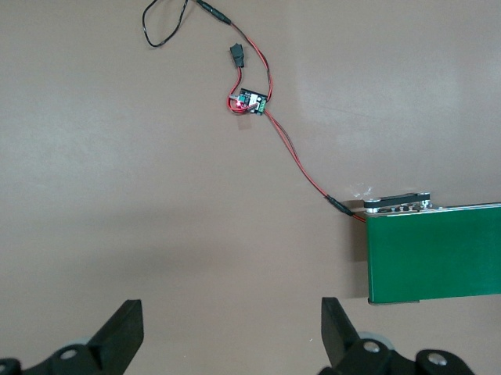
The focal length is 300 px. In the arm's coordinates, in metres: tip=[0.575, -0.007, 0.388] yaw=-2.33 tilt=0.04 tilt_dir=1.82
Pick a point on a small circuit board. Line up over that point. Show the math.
Small circuit board: at (247, 98)
Spot straight below the gripper: (252, 198)
Error right in the image ≈ -0.004 m
Error up in the image ≈ 0.178 m
Image right, in the arm's axes = (cos(yaw), sin(yaw)) = (cos(-2.33), sin(-2.33)) = (-0.688, -0.725)
Image up, in the arm's axes = (-sin(yaw), cos(yaw)) = (0.725, -0.688)
Move = error right × image right + error up × image up = -0.004 × (-0.688, -0.725) + 0.178 × (0.725, -0.688) = (0.132, -0.120) m
Target = tip + move = (0.575, -0.007) + (0.132, -0.120) = (0.707, -0.127) m
Length of the move = √(0.132² + (-0.120)²) = 0.178 m
Lined up before the move (within 0.02 m)? 0.178 ≥ 0.02, so no
